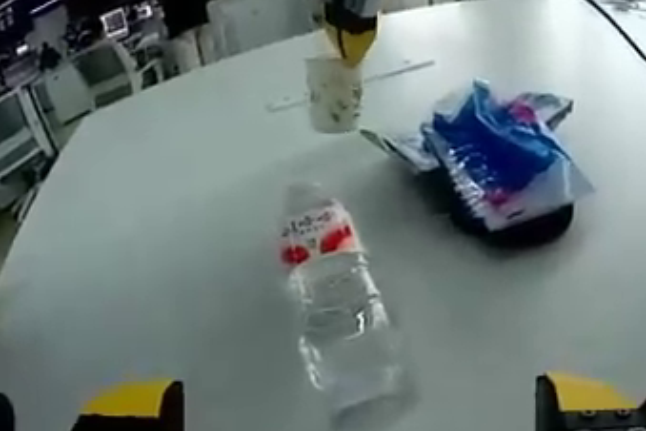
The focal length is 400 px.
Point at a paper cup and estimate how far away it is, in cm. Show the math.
Position in the image: (336, 84)
Edges: (309, 94), (361, 94)
Span in the image = 361 - 309 = 52 px
Physical span: about 5.3 cm
Distance = focal length * physical span / span in the image = 400 * 5.3 / 52 = 40.8 cm
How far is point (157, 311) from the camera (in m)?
0.281
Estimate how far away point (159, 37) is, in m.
2.614
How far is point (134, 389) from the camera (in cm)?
9.4
